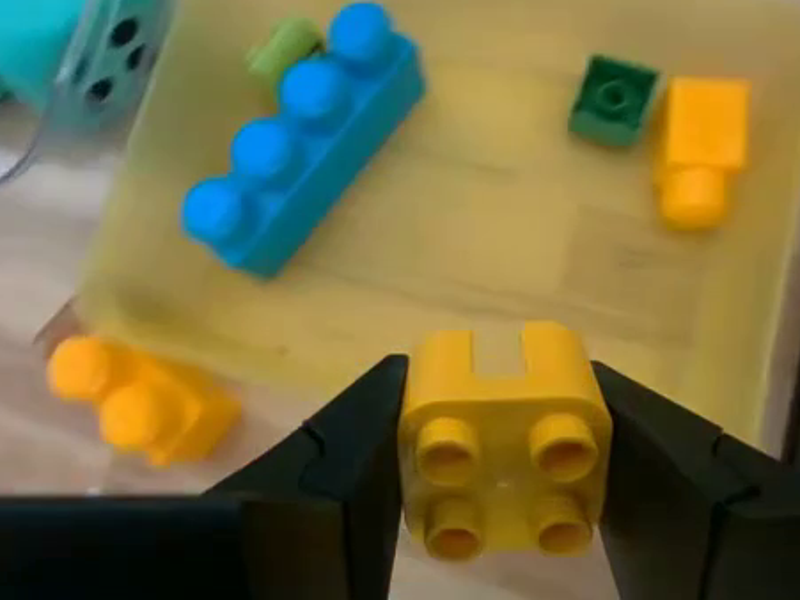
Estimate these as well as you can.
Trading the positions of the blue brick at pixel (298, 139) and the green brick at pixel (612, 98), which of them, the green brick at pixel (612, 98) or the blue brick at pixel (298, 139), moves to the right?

The blue brick

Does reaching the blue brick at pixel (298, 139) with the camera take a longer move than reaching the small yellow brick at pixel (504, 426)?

Yes

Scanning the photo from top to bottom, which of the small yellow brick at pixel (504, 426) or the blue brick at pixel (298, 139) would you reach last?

The small yellow brick

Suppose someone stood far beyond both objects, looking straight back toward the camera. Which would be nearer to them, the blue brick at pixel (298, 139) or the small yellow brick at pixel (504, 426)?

The blue brick

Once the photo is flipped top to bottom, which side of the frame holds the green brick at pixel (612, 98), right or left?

Right

